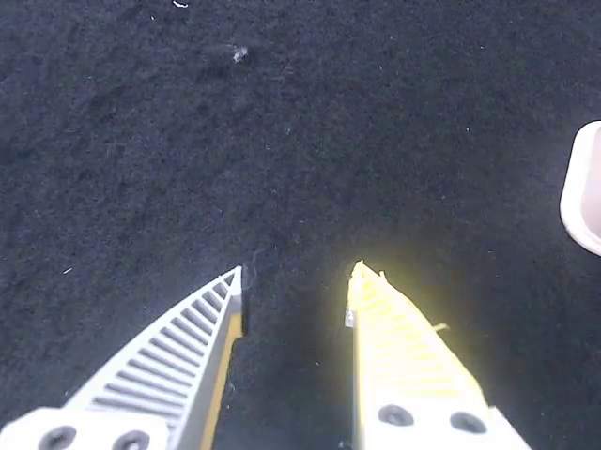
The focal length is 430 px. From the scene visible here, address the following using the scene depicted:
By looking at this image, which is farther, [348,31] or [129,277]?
[348,31]

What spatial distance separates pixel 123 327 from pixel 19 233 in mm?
55

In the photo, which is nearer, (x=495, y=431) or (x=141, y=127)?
(x=495, y=431)

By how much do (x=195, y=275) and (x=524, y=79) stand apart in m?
0.194

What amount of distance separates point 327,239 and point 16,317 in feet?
0.392

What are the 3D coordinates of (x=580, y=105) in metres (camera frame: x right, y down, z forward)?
(0.152, -0.059, 0.222)

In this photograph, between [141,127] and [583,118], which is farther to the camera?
[583,118]

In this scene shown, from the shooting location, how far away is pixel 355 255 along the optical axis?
17.8 cm

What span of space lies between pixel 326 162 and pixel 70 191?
107 mm

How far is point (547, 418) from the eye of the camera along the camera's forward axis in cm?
16.6

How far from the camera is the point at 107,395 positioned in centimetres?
7.8

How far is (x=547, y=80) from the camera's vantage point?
225 mm

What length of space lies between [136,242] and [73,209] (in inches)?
1.12

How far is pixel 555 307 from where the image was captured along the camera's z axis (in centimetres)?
18.1

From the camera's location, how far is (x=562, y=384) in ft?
0.560

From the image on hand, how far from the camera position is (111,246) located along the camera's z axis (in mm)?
166

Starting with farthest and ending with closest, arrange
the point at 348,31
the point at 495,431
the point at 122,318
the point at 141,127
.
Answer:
the point at 348,31
the point at 141,127
the point at 122,318
the point at 495,431

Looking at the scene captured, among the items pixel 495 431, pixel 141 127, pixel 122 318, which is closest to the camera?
pixel 495 431

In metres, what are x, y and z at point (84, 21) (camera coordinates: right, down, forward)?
(-0.095, -0.092, 0.199)

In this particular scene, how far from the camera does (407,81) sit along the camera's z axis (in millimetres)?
213

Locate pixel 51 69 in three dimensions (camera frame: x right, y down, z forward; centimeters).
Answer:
(-10.5, -6.6, 18.9)

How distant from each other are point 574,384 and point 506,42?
0.569 ft

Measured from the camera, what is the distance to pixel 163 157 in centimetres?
18.1
